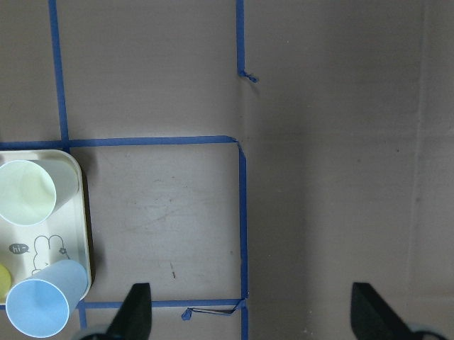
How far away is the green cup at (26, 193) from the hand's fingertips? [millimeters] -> roughly 409 mm
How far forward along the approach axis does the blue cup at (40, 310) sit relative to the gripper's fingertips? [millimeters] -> roughly 254 mm
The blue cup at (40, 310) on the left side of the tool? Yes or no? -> yes
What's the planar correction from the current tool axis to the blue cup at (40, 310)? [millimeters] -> 263 mm left / 157 mm down
